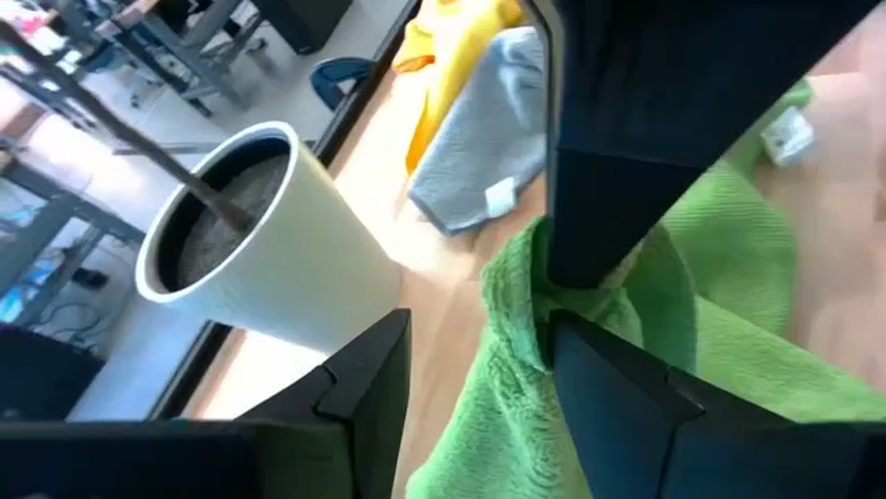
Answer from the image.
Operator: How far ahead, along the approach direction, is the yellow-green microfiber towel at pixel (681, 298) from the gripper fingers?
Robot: approximately 25 mm
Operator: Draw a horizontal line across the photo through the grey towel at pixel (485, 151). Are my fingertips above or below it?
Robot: below
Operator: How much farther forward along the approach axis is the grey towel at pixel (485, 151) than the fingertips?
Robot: approximately 268 mm
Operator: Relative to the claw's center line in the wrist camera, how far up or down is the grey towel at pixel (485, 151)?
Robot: up by 10 mm
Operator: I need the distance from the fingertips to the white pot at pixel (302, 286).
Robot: approximately 188 mm
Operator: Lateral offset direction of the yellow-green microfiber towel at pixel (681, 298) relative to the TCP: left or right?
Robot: right
